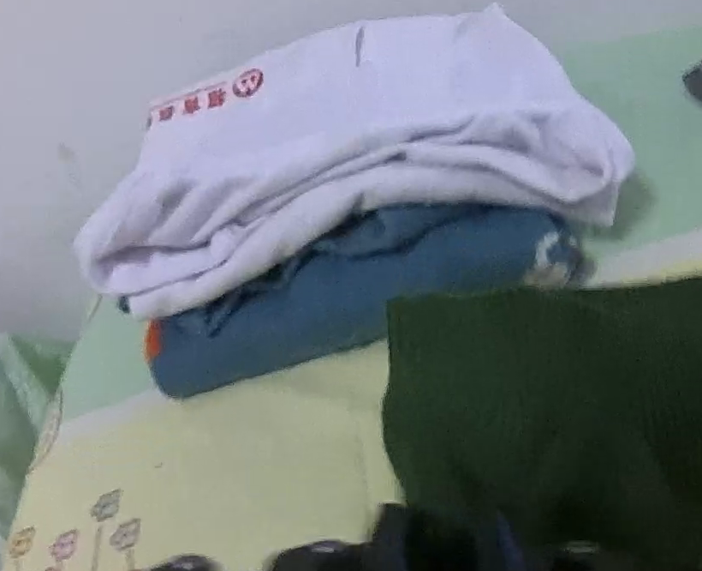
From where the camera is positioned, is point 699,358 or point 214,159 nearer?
point 699,358

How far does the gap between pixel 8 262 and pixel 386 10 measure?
0.398m

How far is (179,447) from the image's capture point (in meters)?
0.279

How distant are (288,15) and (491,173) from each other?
25.6 centimetres

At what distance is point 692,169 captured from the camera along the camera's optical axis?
298 mm

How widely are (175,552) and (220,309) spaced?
0.104m

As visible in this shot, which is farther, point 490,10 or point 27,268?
point 27,268

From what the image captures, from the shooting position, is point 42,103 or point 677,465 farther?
point 42,103

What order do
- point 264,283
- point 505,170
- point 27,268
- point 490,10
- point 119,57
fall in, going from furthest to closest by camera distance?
1. point 27,268
2. point 119,57
3. point 490,10
4. point 264,283
5. point 505,170

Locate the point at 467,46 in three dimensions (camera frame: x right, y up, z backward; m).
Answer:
(0.057, 0.126, -0.315)

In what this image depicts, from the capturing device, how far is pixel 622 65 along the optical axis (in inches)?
15.75

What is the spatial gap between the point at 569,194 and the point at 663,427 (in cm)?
10.4

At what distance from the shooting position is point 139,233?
26.2 centimetres

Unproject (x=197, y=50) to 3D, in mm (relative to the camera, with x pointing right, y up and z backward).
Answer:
(-116, 172, -438)

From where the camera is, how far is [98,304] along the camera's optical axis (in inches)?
16.47

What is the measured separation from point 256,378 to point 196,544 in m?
0.085

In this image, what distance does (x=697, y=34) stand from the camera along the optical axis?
0.402m

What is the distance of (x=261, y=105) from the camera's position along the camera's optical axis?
0.320 metres

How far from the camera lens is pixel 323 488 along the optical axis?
0.763 feet

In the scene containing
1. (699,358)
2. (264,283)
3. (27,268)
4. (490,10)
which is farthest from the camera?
(27,268)

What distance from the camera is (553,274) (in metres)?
0.248

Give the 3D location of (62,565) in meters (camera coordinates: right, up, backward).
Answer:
(-0.137, -0.121, -0.252)

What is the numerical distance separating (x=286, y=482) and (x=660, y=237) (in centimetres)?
19.7
